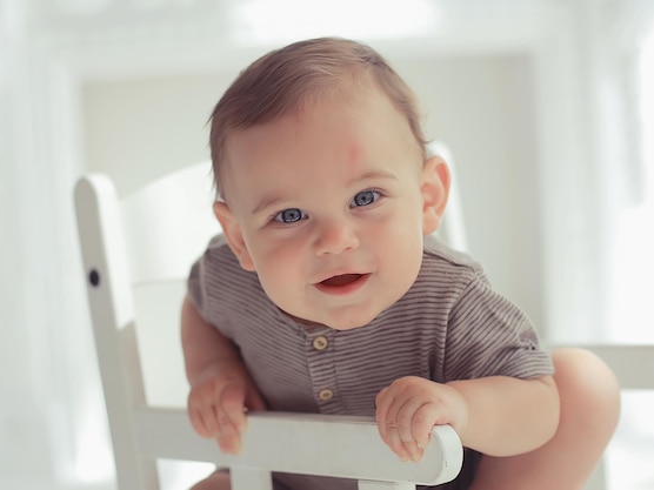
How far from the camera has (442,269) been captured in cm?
75

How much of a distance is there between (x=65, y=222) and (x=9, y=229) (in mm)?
98

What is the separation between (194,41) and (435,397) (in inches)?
51.7

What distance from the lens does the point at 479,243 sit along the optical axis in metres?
2.06

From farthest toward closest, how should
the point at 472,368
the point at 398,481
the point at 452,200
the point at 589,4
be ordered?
1. the point at 589,4
2. the point at 452,200
3. the point at 472,368
4. the point at 398,481

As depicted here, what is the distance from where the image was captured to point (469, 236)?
6.75 feet

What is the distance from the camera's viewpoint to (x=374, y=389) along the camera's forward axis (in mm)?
770

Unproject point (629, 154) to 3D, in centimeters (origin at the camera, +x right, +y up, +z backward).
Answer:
(53, 16, -174)

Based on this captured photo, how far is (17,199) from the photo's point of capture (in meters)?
1.77

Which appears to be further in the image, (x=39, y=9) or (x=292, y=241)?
(x=39, y=9)

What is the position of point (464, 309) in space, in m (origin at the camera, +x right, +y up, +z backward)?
(0.10, -0.05, -0.74)

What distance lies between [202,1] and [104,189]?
3.63 ft

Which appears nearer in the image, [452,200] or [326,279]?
[326,279]

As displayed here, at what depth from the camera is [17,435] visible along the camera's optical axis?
6.08ft

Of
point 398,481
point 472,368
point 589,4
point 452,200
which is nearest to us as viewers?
point 398,481

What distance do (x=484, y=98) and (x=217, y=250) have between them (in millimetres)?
1291

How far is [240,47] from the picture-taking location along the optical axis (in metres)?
1.82

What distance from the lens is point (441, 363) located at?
75 cm

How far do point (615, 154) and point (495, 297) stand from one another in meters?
1.10

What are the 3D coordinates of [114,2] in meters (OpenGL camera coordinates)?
(-0.38, 0.44, -1.81)

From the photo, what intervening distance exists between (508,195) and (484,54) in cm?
29

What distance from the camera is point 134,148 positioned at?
2032mm

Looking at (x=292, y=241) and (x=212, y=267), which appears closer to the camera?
(x=292, y=241)
